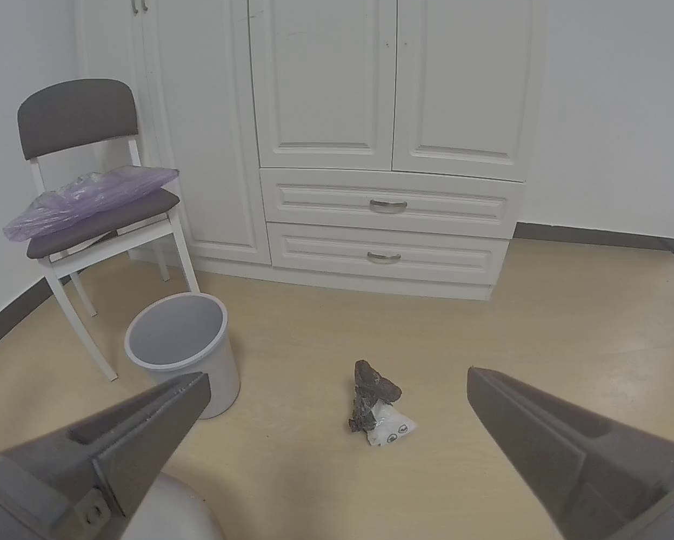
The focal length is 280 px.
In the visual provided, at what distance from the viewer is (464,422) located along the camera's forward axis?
59.7 cm

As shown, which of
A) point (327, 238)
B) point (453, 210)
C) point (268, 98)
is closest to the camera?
point (268, 98)

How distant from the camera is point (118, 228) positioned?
53.0 cm

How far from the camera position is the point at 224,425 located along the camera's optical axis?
1.954ft

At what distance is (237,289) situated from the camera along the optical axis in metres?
1.029

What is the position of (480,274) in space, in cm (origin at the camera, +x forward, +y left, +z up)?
(88.1, -47.8, -2.1)

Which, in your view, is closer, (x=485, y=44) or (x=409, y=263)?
(x=485, y=44)

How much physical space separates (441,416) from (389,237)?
52.4 cm

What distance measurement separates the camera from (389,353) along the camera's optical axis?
0.787 m

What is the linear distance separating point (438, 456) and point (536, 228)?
4.167 feet

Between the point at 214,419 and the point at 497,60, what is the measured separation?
1121 millimetres

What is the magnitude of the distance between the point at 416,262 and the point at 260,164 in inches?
23.14

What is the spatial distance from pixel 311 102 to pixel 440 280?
69.0 centimetres

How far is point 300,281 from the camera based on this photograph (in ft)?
3.413

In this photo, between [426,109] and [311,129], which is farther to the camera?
[311,129]

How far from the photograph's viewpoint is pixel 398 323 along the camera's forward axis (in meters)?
0.882

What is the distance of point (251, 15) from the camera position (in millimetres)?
549

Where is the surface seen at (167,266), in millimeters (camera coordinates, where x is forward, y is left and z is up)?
(1132, 751, 1)

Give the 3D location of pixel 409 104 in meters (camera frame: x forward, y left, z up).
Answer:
(0.636, -0.193, 0.423)

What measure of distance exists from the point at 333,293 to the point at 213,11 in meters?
0.985

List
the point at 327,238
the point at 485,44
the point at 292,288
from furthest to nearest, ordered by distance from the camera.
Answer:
the point at 292,288 > the point at 327,238 > the point at 485,44

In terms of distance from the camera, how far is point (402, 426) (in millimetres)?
558

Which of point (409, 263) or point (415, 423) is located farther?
point (409, 263)
